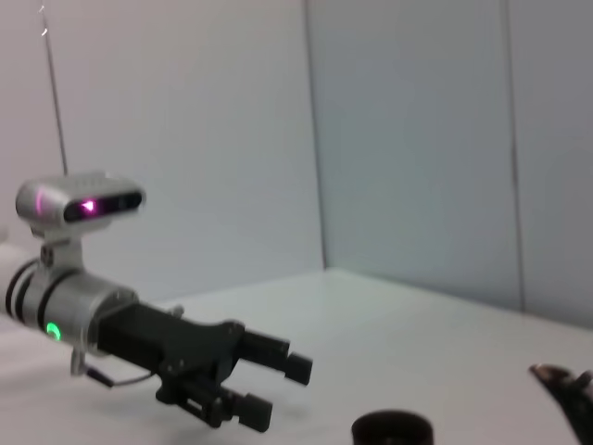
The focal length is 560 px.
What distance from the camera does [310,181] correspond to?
3.242ft

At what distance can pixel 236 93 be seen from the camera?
35.53 inches

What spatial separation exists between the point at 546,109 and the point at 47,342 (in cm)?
64.0

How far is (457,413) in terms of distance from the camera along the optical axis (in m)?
0.433

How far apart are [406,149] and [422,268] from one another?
0.571 feet

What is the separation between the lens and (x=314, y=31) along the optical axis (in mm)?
929

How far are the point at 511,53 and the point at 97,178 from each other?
47.1cm

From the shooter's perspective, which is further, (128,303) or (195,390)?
(128,303)

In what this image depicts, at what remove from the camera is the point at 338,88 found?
2.976 ft

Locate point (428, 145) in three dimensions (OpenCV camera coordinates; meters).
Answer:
(0.172, -0.107, 0.767)

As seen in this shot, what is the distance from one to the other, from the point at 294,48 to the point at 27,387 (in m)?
0.650

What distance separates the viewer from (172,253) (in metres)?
0.873

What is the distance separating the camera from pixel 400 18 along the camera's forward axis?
0.767 meters

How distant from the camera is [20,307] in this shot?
397 millimetres

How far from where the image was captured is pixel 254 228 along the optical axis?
941 mm

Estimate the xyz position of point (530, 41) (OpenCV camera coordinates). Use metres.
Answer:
(0.247, -0.198, 0.615)

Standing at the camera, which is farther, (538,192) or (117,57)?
(117,57)

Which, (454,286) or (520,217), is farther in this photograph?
(454,286)

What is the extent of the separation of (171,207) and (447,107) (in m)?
0.430

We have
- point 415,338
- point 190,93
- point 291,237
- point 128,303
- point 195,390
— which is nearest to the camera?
point 195,390

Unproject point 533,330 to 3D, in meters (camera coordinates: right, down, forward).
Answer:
(0.249, 0.115, 0.611)

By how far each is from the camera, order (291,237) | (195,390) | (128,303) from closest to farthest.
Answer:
(195,390) → (128,303) → (291,237)

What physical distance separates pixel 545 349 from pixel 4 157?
0.689m
